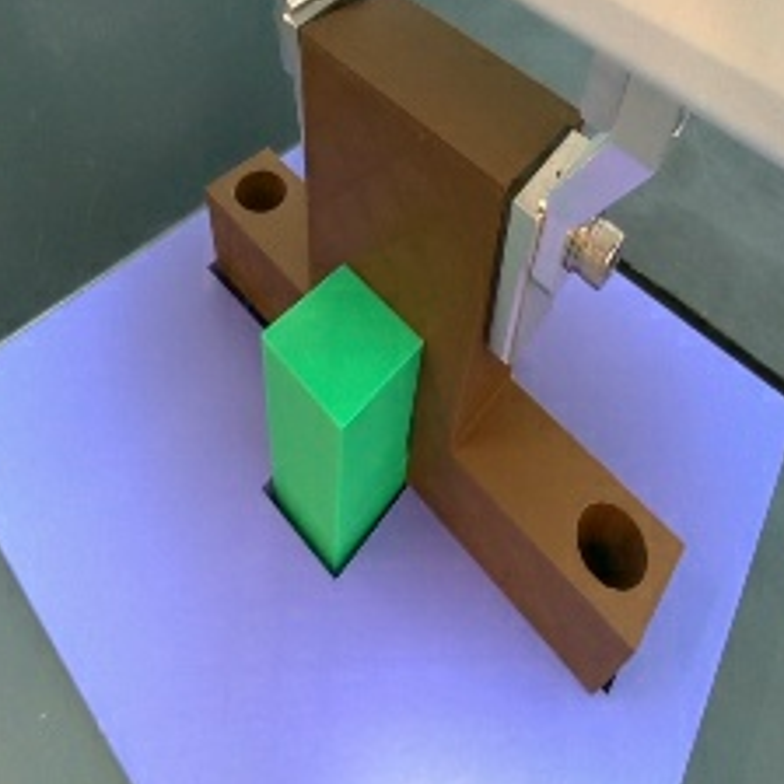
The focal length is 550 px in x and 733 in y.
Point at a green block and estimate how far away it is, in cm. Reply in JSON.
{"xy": [341, 365], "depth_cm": 13.5}
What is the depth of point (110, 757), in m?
0.180
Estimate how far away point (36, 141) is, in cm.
24.9
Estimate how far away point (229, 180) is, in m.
0.205
